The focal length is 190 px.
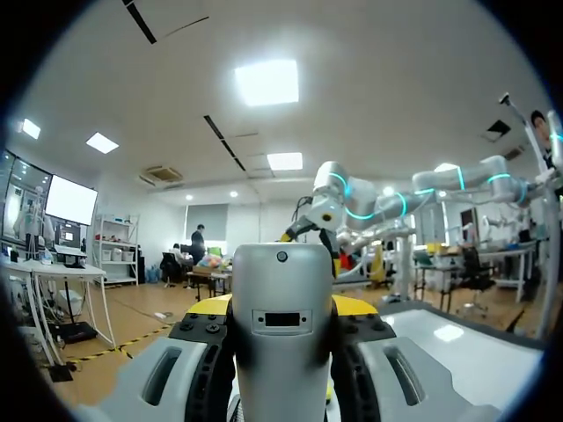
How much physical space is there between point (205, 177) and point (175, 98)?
2.46 meters

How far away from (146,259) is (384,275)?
5.99m

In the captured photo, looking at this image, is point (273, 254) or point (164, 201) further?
point (164, 201)

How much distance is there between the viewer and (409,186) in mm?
3980

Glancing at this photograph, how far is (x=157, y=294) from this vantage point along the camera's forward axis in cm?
284.3

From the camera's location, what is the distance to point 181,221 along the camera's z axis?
5267mm

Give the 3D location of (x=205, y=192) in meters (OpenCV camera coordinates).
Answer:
(-2.056, -0.655, 4.426)

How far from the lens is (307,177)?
4012 mm

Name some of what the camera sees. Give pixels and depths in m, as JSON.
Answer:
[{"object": "probe", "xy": [281, 325], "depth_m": 0.073}]

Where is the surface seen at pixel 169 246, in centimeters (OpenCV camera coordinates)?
(-346.2, 86.0, 472.1)

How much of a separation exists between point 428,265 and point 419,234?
3027 mm

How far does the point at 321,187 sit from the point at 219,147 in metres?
2.73

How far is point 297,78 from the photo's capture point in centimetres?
147.6

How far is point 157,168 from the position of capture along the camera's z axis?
10.194ft

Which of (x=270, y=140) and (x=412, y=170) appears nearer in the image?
(x=270, y=140)

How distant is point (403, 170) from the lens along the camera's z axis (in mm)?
3444

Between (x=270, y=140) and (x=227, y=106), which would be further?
(x=270, y=140)

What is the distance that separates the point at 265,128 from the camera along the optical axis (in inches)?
93.46
